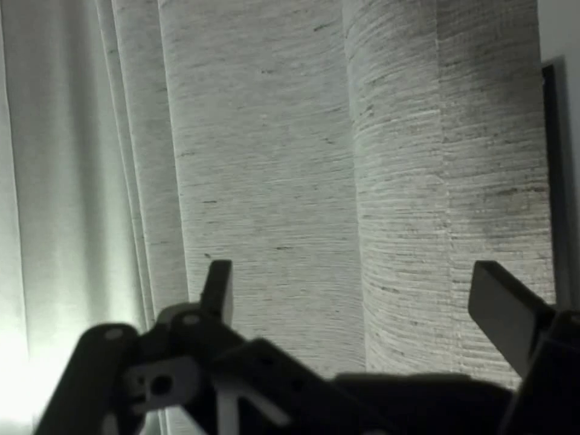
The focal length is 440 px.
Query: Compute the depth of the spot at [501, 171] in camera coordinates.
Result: 17.3 cm.
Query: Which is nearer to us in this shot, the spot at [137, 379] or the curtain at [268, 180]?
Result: The spot at [137, 379].
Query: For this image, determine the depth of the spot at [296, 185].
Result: 35.2 cm.
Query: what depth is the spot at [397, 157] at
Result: 20.1 cm.
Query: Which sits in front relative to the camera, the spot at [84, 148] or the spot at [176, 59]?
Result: The spot at [176, 59].
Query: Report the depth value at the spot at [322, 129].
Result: 34.4 cm.
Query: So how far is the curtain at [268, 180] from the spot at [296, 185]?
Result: 2.4 cm.
